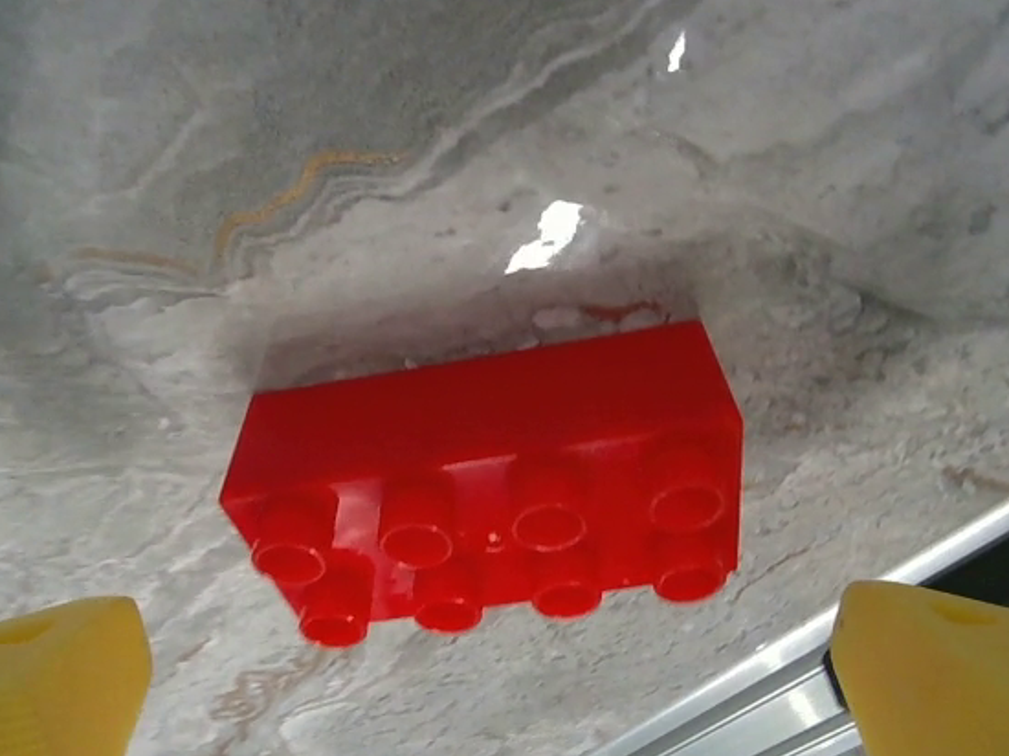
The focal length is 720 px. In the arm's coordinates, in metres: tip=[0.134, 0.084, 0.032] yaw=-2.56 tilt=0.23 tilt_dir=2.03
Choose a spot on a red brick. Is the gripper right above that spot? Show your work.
Red brick: at (492, 472)
Spot straight below the gripper: (491, 587)
Offset right in the image ~ 0.000 m
Offset up in the image ~ 0.022 m
Image right, in the arm's axes = (cos(yaw), sin(yaw)) = (cos(-2.56), sin(-2.56)) = (-0.836, -0.549)
Image up, in the arm's axes = (-sin(yaw), cos(yaw)) = (0.549, -0.836)
Move = offset right * image right + offset up * image up = 0.000 * (-0.836, -0.549) + 0.022 * (0.549, -0.836) = (0.012, -0.018) m
New position = tip + move = (0.134, 0.084) + (0.012, -0.018) = (0.146, 0.066) m
Length of the move = sqrt(0.012**2 + (-0.018)**2) = 0.022 m
Lined up (within 0.02 m)? 0.022 >= 0.02, so no
